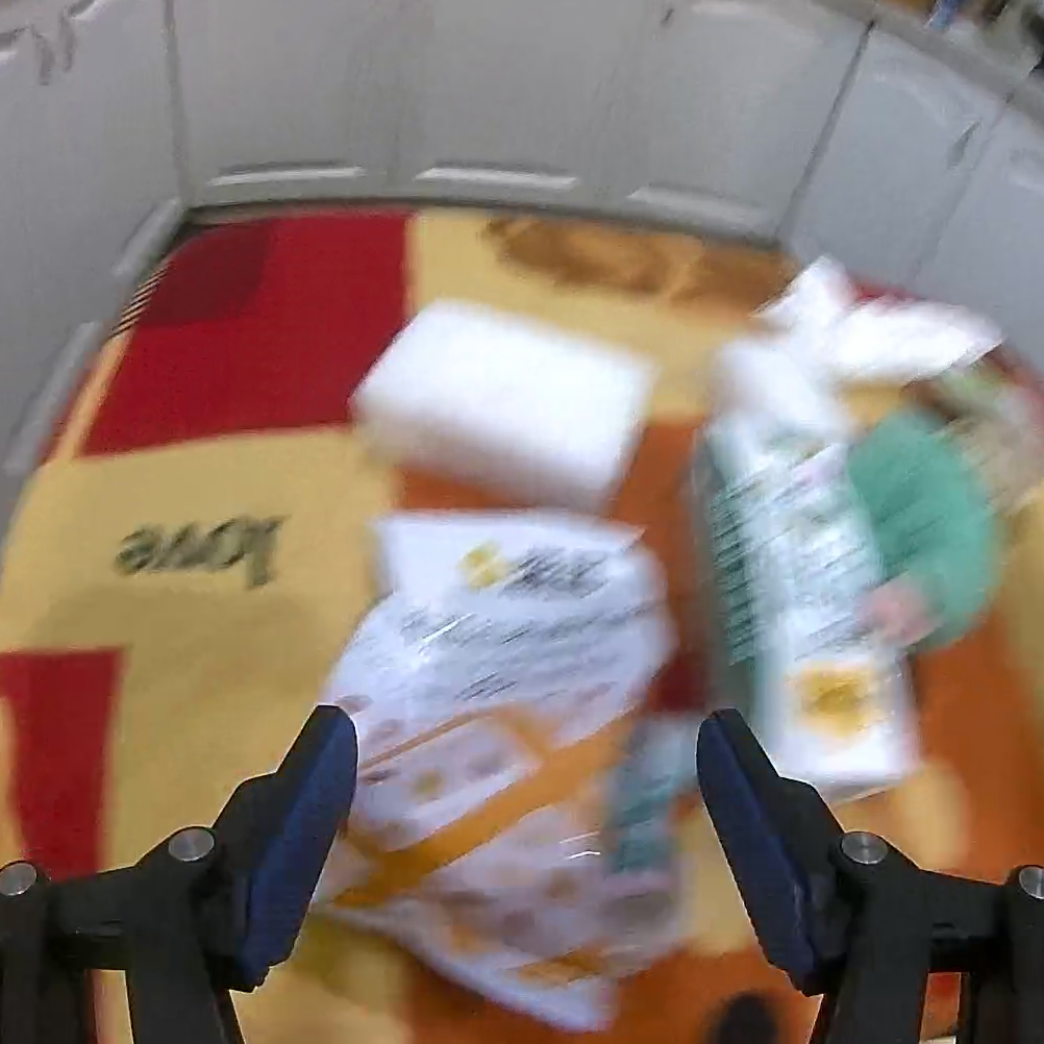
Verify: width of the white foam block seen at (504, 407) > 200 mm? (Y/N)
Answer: N
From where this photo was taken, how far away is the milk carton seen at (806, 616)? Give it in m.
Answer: approximately 0.158 m
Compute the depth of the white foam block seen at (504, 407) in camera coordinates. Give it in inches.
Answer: approximately 7.7 in
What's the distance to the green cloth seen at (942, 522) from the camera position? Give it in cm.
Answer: approximately 15.7 cm
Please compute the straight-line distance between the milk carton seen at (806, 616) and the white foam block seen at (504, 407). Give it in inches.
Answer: approximately 4.3 in
